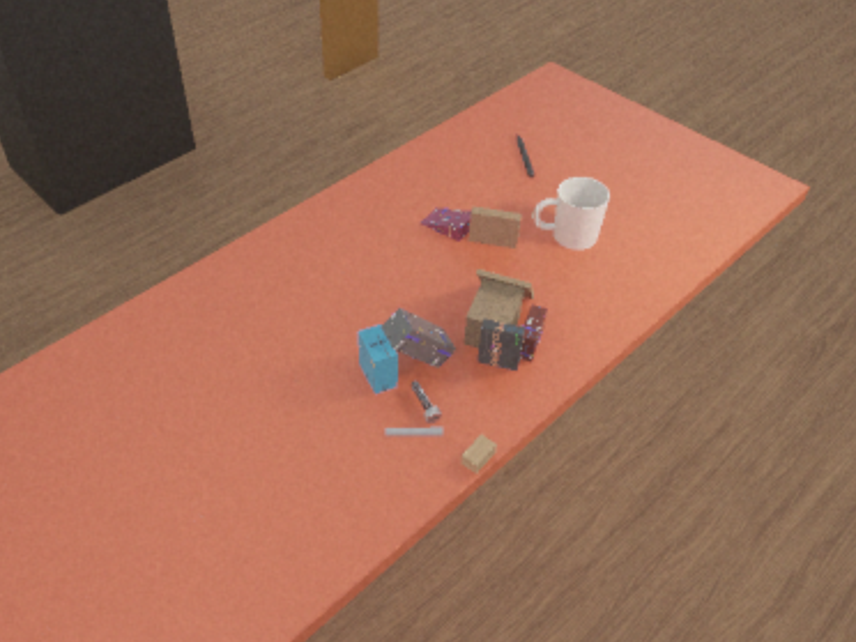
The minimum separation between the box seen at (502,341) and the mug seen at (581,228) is 24 centimetres.
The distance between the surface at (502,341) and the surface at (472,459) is 17 centimetres.
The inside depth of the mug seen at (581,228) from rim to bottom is 8 centimetres.
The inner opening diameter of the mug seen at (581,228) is 7 centimetres.
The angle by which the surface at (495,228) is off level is 88 degrees.
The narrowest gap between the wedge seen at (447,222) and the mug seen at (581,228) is 9 centimetres.
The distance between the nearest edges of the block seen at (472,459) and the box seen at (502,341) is 12 centimetres.
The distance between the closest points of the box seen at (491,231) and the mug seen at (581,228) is 2 centimetres.
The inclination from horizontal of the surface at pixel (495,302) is 0 degrees.
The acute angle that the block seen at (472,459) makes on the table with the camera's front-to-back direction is 36 degrees.
